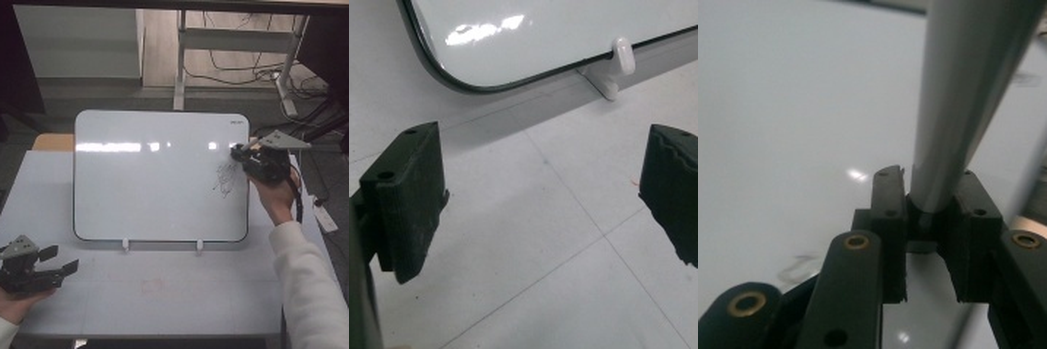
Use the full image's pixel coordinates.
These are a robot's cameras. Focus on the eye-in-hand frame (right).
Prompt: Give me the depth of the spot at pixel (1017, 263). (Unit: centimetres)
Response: 6.3

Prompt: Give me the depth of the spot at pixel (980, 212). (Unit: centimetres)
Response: 7.9

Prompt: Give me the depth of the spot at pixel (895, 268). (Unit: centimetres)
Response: 8.0

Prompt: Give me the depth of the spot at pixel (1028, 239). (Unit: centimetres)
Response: 7.2

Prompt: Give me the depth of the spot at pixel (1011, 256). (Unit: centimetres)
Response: 6.6

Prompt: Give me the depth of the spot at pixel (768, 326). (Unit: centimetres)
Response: 5.4

